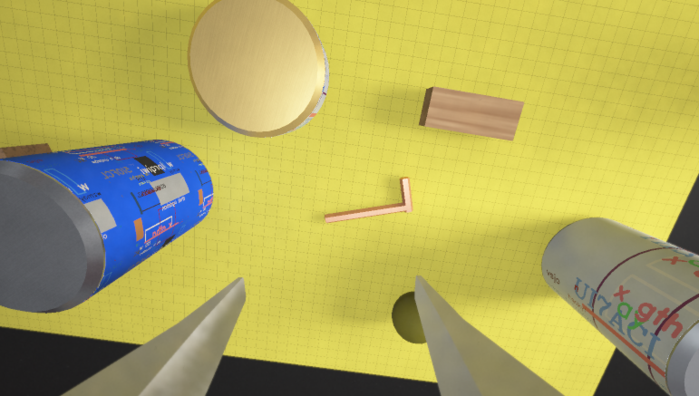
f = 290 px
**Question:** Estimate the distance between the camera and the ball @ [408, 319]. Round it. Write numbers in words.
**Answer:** twenty-two centimetres

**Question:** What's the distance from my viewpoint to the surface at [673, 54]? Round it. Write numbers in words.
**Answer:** twenty centimetres

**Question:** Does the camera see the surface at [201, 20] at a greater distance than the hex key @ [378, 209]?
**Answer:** no

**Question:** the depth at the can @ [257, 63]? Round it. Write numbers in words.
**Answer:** seventeen centimetres

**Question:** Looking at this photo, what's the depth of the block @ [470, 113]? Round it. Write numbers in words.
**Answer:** nineteen centimetres

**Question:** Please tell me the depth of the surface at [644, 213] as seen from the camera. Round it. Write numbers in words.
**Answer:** twenty-three centimetres

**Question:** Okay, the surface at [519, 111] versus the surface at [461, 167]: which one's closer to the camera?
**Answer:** the surface at [519, 111]

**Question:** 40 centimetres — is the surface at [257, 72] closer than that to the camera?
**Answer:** yes

